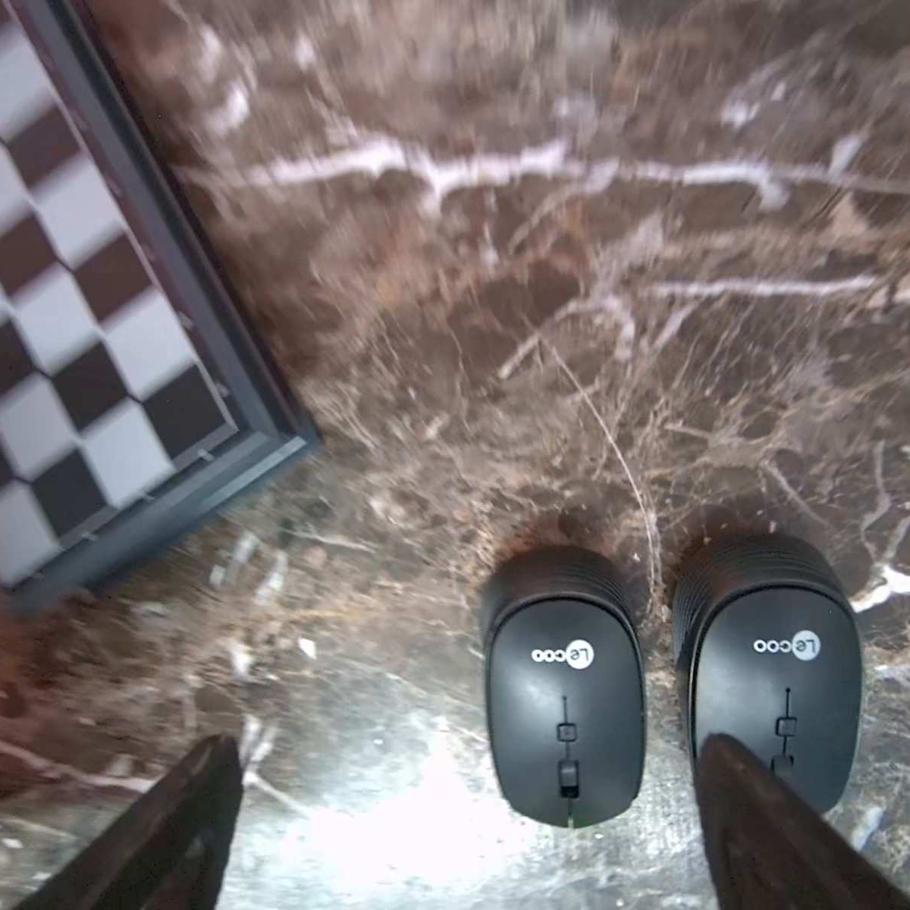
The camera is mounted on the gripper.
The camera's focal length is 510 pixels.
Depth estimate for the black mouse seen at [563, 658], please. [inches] 7.0 inches.
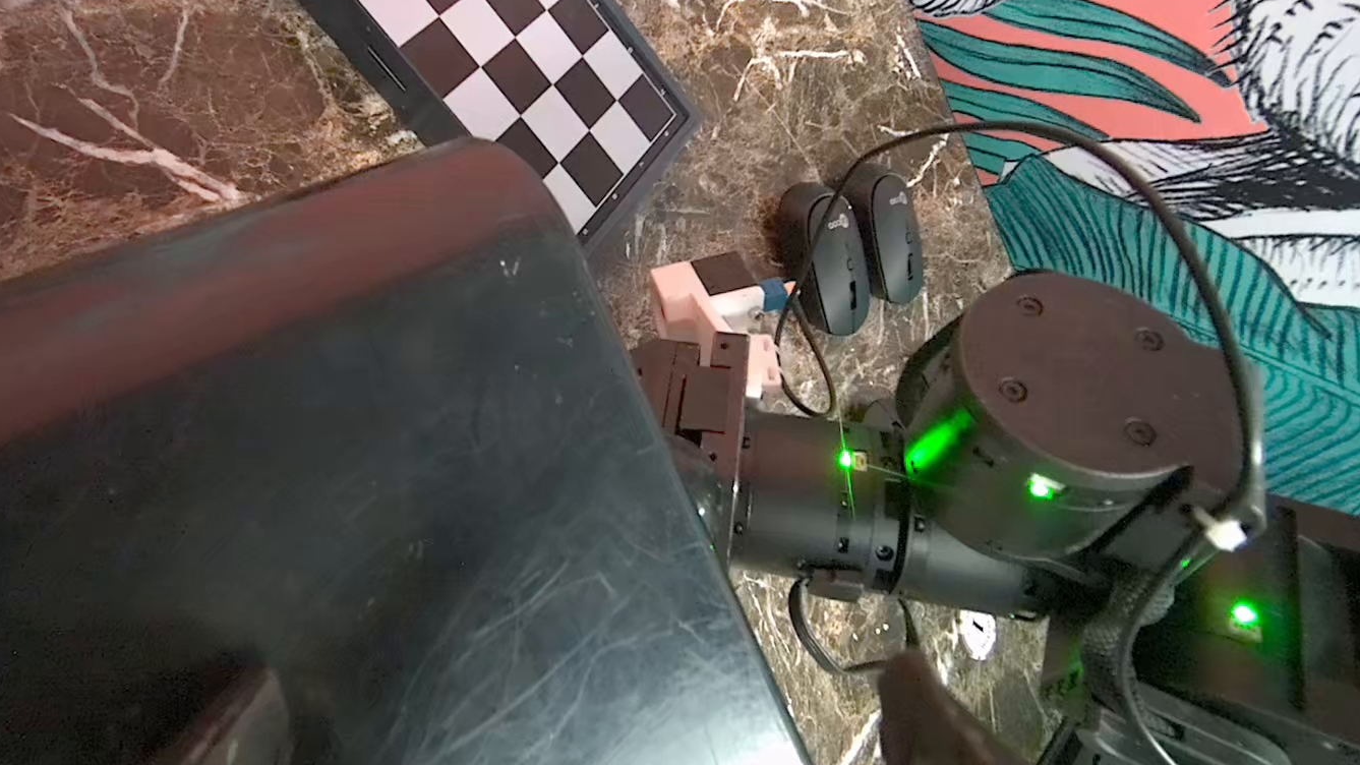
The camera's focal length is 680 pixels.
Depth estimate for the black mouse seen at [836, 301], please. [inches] 17.1 inches.
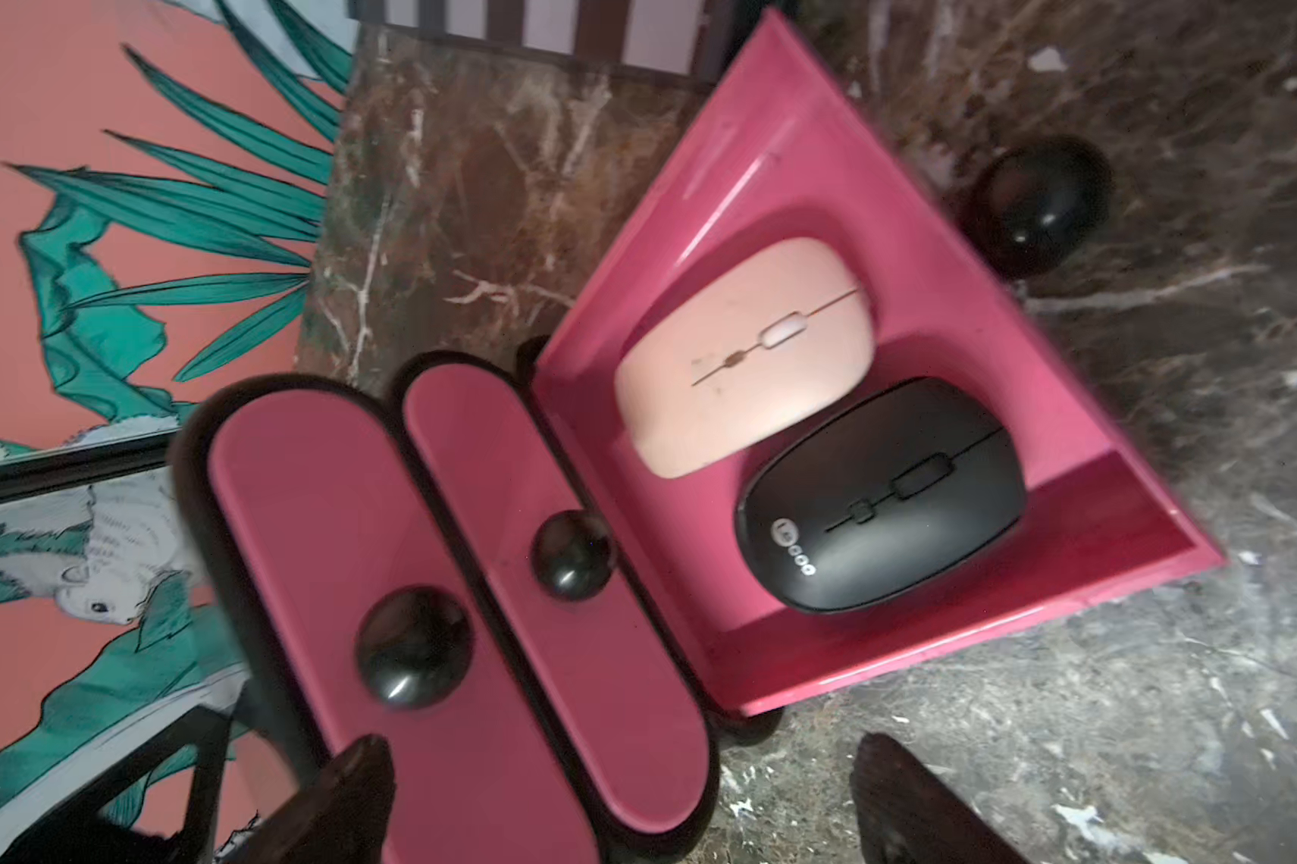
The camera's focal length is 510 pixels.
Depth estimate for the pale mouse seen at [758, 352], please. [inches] 7.1 inches.
